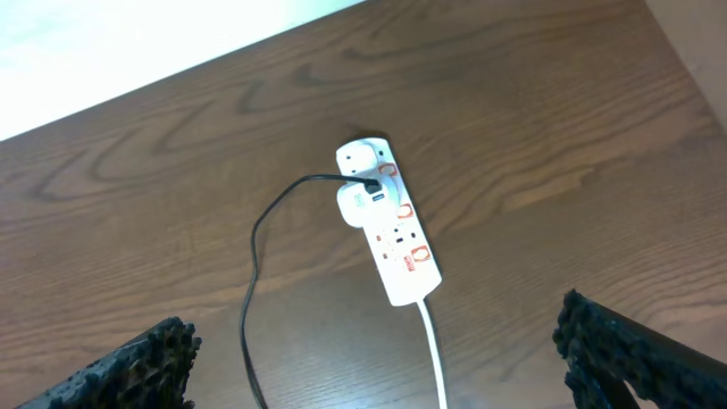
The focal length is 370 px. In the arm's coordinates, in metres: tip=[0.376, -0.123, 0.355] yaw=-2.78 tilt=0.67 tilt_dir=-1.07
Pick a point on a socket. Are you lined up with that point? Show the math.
Socket: at (392, 228)
Spot straight below the gripper: (394, 302)
Offset right in the picture ≈ -0.001 m
Offset up in the picture ≈ 0.085 m
Picture right, in the arm's axes = (cos(yaw), sin(yaw)) = (cos(-2.78), sin(-2.78)) = (-0.935, -0.354)
Picture up, in the arm's axes = (-sin(yaw), cos(yaw)) = (0.354, -0.935)
Move = offset right * picture right + offset up * picture up = -0.001 * (-0.935, -0.354) + 0.085 * (0.354, -0.935) = (0.031, -0.079) m
New position = tip + move = (0.376, -0.123) + (0.031, -0.079) = (0.407, -0.202) m
Distance to move = sqrt(0.031^2 + (-0.079)^2) = 0.085 m
Lined up (within 0.02 m)? 0.085 >= 0.02, so no
